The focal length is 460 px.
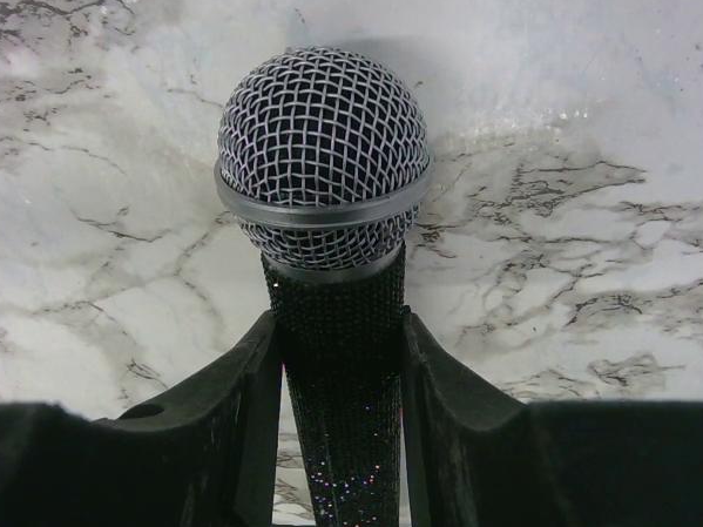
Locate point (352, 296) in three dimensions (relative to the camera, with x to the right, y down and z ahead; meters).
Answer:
(0.000, 0.008, 0.107)

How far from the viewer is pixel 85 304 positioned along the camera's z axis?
0.597ft

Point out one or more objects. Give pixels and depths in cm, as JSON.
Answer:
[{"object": "microphone", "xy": [324, 153], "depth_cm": 8.5}]

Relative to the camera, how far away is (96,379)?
0.206 m

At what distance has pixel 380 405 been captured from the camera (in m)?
0.133

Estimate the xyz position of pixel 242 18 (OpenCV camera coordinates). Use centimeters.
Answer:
(-2.9, -6.5, 12.2)

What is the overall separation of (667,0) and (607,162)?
1.69 inches

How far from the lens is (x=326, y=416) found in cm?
13.2

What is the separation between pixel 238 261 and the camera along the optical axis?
16.5 cm

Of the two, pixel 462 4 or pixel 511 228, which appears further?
pixel 511 228

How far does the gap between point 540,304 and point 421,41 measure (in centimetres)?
10.0

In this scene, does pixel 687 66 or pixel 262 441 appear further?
pixel 687 66

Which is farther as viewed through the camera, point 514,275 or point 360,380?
point 514,275

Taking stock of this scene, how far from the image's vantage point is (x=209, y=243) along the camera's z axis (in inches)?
6.39

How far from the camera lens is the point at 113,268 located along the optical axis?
0.561 ft

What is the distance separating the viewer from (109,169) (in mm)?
149

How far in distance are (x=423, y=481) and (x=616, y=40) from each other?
119 millimetres

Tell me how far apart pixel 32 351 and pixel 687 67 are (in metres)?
0.257
